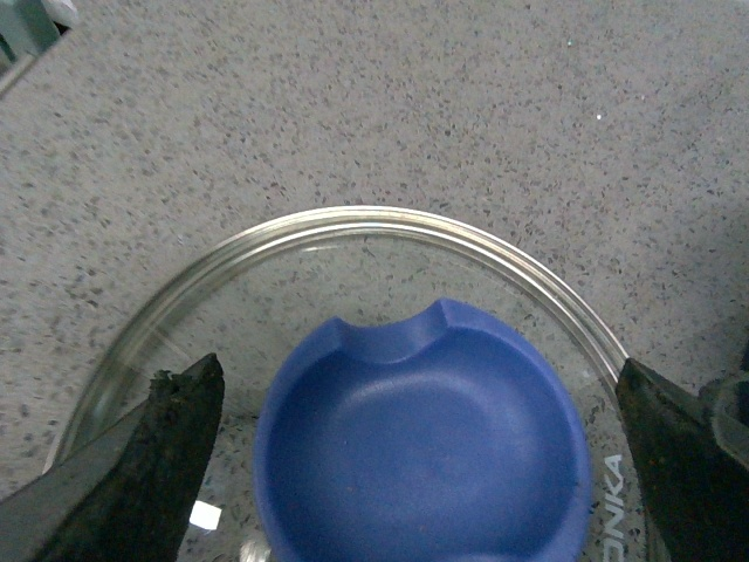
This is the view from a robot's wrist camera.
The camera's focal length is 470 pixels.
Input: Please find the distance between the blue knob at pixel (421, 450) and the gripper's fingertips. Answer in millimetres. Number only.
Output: 18
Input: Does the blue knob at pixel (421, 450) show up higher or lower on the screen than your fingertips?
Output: lower
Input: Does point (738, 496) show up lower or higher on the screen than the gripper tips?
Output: lower
